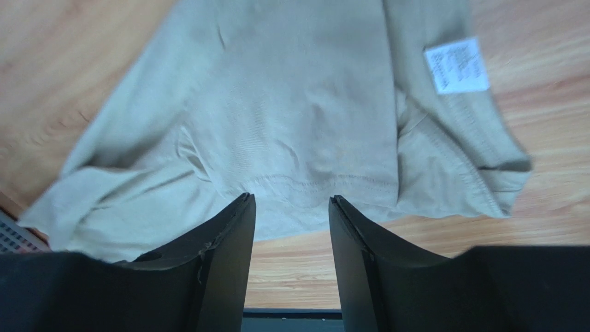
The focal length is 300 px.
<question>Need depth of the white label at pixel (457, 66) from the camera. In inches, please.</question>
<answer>Roughly 7.1 in from the viewpoint.</answer>
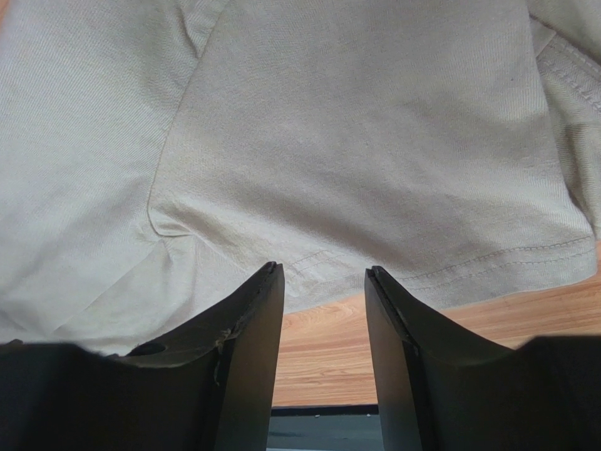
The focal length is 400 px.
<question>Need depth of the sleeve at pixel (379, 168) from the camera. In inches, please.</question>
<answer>Roughly 7.2 in from the viewpoint.</answer>
